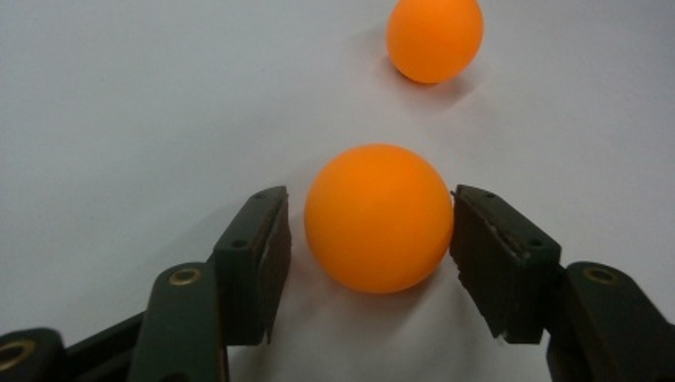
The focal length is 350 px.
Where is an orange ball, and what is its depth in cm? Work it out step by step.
Location: (378, 207)
Edges: (304, 218), (452, 218)
Apparent span = 452 - 304 = 148 px
True span ~ 3.3 cm
Distance = focal length * true span / apparent span = 350 * 3.3 / 148 = 7.8 cm
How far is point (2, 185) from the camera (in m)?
0.108
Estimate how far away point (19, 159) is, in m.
0.113
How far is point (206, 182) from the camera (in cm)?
11.8
